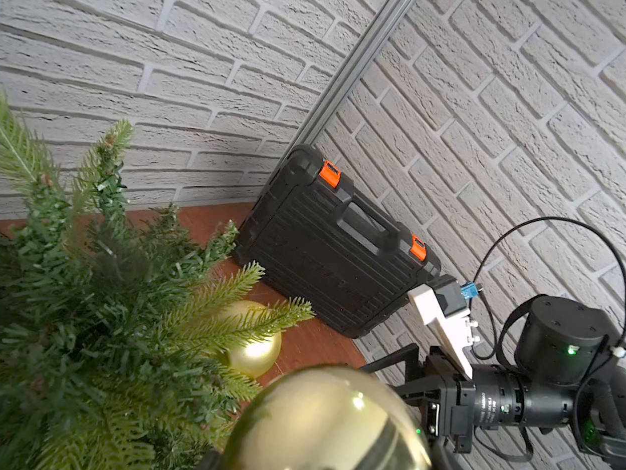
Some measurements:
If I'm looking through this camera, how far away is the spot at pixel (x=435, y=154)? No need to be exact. 28 inches.
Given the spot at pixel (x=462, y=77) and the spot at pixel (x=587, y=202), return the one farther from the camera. The spot at pixel (x=462, y=77).
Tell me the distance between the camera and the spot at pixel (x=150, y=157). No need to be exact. 25 inches.
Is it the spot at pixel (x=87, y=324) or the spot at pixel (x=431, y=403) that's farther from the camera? The spot at pixel (x=431, y=403).
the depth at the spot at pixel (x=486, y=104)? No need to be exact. 25 inches.
